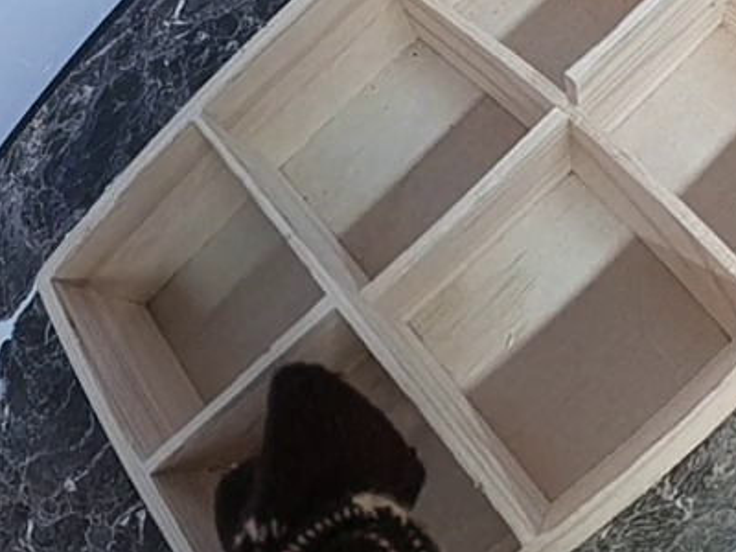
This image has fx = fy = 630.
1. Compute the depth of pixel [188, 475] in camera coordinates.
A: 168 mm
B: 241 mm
A: 168 mm
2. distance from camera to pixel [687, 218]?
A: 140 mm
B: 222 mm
A: 140 mm
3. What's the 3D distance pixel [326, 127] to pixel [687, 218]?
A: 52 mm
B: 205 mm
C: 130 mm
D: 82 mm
C: 130 mm
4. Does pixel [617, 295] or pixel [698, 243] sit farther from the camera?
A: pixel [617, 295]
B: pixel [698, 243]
A: pixel [617, 295]
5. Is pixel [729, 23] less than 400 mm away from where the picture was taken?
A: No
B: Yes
B: Yes
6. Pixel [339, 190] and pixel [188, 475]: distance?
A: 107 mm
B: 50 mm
A: 107 mm
